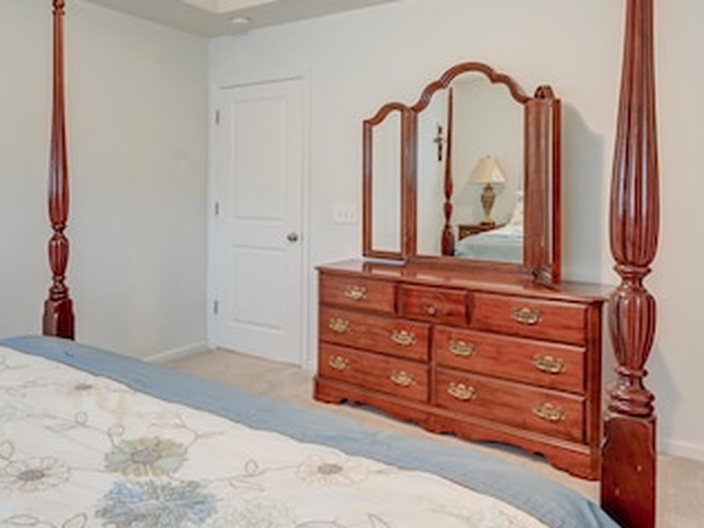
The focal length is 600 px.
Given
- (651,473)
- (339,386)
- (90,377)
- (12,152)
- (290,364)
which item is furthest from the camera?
(290,364)

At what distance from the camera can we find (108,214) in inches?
141

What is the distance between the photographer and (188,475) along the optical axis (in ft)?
3.80

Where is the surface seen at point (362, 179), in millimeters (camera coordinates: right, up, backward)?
(38, 542, -3823)

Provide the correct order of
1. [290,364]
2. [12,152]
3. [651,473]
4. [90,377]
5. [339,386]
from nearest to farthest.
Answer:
1. [651,473]
2. [90,377]
3. [12,152]
4. [339,386]
5. [290,364]

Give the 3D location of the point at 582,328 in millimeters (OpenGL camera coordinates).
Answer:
(945, -252, -2918)

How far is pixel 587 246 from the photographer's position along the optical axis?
3.40 meters

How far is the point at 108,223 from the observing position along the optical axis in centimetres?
360

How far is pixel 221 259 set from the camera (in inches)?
176

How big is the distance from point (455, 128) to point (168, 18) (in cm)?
197

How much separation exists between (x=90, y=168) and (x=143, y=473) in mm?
2747

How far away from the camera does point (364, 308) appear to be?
3409 mm

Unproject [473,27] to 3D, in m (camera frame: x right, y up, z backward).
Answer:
(0.66, 1.34, -3.47)

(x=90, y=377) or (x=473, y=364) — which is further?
(x=473, y=364)

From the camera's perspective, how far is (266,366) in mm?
4194

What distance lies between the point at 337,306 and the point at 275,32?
6.48 feet

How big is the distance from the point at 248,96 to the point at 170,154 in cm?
71

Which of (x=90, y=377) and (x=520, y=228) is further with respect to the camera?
(x=520, y=228)

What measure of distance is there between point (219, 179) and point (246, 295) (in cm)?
89

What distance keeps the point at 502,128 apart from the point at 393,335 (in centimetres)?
123

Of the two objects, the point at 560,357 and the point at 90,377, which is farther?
the point at 560,357

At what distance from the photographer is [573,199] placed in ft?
11.1

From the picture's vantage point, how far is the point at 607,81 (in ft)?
10.7
